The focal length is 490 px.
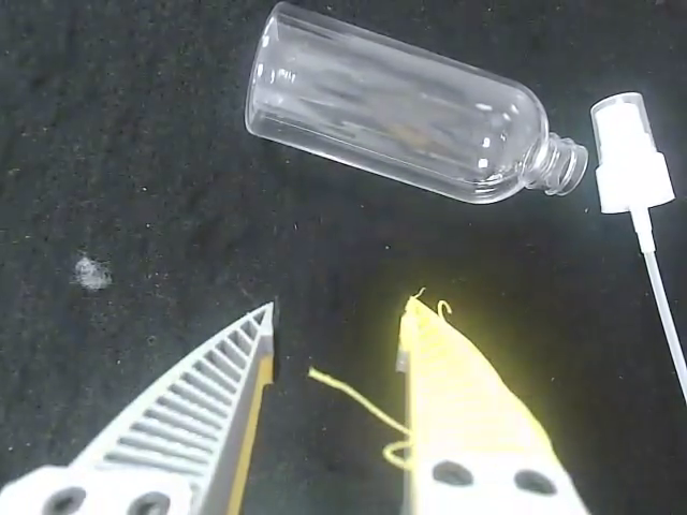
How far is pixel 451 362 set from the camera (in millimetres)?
111

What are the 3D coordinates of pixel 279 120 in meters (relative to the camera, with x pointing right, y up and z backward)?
(-0.016, 0.042, -0.156)

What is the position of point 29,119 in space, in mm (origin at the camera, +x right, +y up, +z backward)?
(-105, 46, -171)

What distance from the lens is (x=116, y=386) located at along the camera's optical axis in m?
0.17

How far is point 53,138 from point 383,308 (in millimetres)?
131

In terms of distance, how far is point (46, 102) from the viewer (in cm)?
17.2

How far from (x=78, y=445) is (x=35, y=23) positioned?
5.87 inches

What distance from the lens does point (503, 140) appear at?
15.9 centimetres

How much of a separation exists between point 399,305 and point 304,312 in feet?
0.12

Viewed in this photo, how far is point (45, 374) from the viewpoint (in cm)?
16.4

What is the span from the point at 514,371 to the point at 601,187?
3.01 inches

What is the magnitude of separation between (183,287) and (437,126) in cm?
10.2

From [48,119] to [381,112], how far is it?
0.12 m

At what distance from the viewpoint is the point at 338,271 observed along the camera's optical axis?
17.9cm

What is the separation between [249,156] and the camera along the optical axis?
0.18 m

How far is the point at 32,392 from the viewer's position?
0.533 ft

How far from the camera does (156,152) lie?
0.17 m

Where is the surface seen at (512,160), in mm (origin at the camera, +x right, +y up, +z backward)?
(60, 30, -161)
